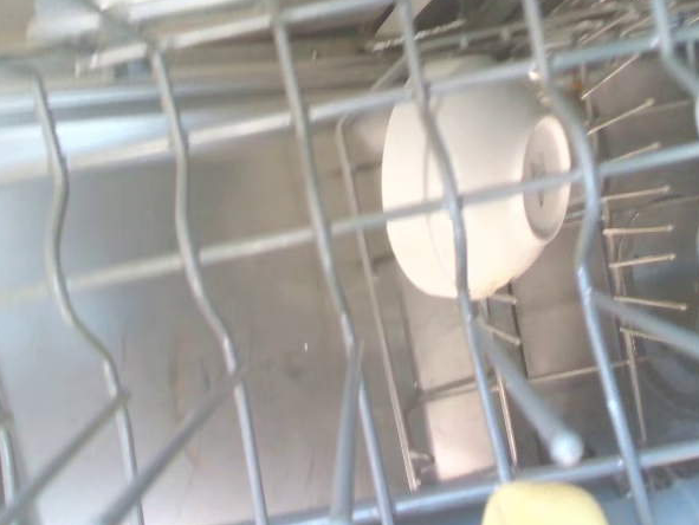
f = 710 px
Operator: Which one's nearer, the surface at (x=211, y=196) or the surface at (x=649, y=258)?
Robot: surface at (x=211, y=196)
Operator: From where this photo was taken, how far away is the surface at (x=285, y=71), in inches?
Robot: 7.3
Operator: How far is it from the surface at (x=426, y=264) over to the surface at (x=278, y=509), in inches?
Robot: 7.9
